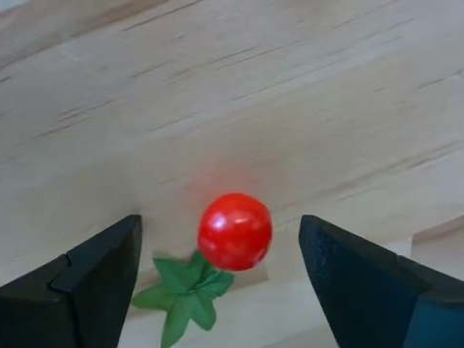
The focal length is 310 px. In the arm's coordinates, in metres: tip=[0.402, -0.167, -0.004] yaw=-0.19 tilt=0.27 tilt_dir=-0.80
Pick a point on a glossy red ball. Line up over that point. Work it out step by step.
Glossy red ball: pixel (236, 232)
Going straight down, the gripper lands at: (227, 231)
Error right in the image ~ -0.001 m
Error up in the image ~ 0.008 m
Image right, in the arm's axes = (cos(yaw), sin(yaw)) = (cos(-0.19), sin(-0.19)) = (0.982, -0.189)
Image up, in the arm's axes = (-sin(yaw), cos(yaw)) = (0.189, 0.982)
Move = error right * image right + error up * image up = -0.001 * (0.982, -0.189) + 0.008 * (0.189, 0.982) = (0.001, 0.008) m
New position = tip + move = (0.402, -0.167) + (0.001, 0.008) = (0.403, -0.159) m
Length of the move = sqrt(0.001**2 + 0.008**2) = 0.008 m
Lined up already (within 0.02 m)? 0.008 < 0.02, so yes
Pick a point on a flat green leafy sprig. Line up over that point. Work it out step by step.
Flat green leafy sprig: pixel (184, 294)
Going straight down, the gripper lands at: (227, 231)
Error right in the image ~ -0.017 m
Error up in the image ~ -0.031 m
Image right, in the arm's axes = (cos(yaw), sin(yaw)) = (cos(-0.19), sin(-0.19)) = (0.982, -0.189)
Image up, in the arm's axes = (-sin(yaw), cos(yaw)) = (0.189, 0.982)
Move = error right * image right + error up * image up = -0.017 * (0.982, -0.189) + (-0.031) * (0.189, 0.982) = (-0.023, -0.027) m
New position = tip + move = (0.402, -0.167) + (-0.023, -0.027) = (0.379, -0.194) m
Length of the move = sqrt((-0.023)**2 + (-0.027)**2) = 0.035 m
Lined up already (within 0.02 m)? 0.035 >= 0.02, so no
